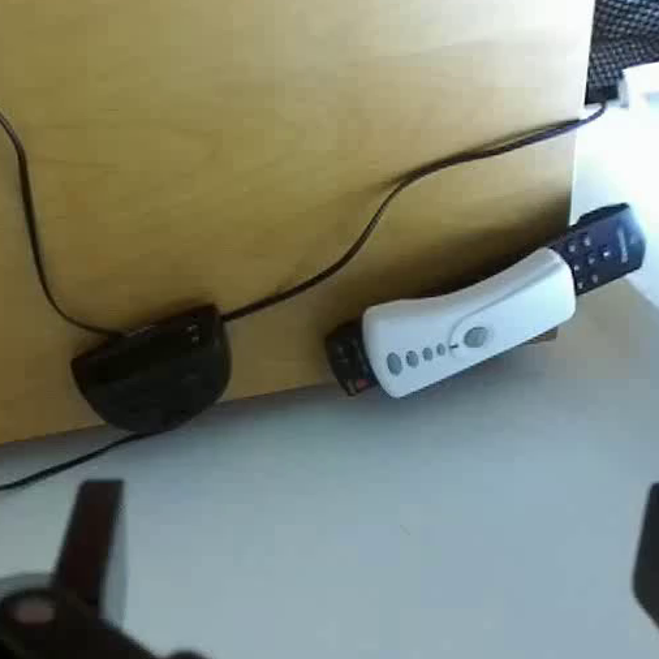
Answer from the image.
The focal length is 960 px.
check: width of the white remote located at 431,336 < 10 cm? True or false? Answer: true
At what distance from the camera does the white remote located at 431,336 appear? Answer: 24.0 in or so.
